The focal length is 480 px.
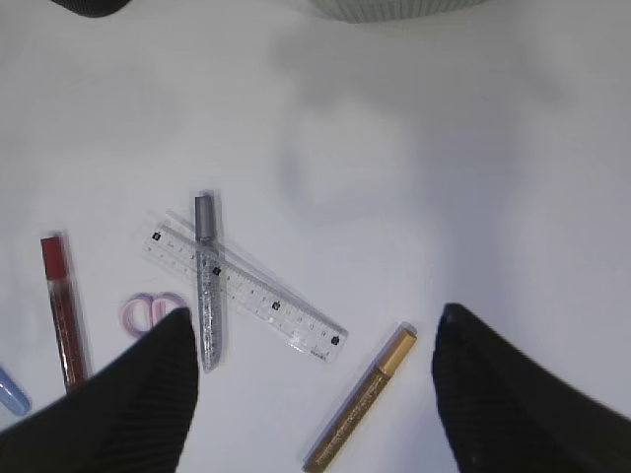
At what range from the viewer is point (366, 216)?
342 millimetres

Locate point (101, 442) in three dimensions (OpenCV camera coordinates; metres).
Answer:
(-0.031, 0.032, 0.069)

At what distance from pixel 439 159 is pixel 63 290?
30.2 centimetres

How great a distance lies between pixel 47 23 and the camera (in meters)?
0.375

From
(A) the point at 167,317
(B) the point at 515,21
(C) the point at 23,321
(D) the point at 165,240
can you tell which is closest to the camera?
(A) the point at 167,317

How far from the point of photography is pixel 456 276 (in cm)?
33.5

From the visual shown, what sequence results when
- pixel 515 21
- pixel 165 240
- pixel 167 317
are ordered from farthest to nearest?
pixel 165 240 > pixel 515 21 > pixel 167 317

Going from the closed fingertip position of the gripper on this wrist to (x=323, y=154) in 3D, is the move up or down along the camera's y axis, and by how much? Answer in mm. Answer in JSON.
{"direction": "up", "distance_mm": 71}

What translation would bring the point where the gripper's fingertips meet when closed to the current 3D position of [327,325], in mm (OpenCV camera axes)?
(9, 53, 232)

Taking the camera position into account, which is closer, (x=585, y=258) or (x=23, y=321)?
(x=585, y=258)

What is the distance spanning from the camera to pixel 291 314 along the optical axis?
355 mm

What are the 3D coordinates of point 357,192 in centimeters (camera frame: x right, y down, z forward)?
(2.8, -1.8, 34.2)

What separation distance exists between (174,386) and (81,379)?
0.338 meters

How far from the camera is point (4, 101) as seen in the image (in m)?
0.387

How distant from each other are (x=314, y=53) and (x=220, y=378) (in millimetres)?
251

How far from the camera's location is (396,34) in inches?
12.92

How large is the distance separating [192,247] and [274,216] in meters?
0.064

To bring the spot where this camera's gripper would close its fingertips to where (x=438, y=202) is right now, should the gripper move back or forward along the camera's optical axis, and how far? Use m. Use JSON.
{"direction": "forward", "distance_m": 0.211}

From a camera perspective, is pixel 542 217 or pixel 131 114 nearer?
pixel 542 217

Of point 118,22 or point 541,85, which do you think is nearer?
point 541,85

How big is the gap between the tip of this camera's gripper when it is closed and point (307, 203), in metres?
0.231

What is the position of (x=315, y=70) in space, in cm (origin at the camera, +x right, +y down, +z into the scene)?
(-0.1, -10.4, 34.0)

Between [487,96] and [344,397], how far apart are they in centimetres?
23.4

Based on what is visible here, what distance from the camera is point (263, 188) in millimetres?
354

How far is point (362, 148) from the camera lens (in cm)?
33.9

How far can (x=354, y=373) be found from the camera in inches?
13.92
